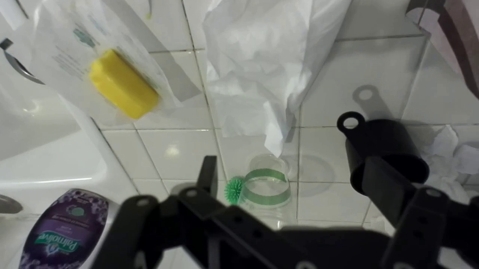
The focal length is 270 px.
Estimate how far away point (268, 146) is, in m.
0.34
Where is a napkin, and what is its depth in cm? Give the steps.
Location: (262, 67)
Edges: (205, 35), (314, 78)
Apparent size = √((314 - 205)² + (78 - 35)²) = 117 px
Physical size ≈ 12.2 cm
Distance = focal length × physical size / apparent size = 270 × 12.2 / 117 = 28.2 cm
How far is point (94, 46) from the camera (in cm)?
29.9
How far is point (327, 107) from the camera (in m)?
0.32
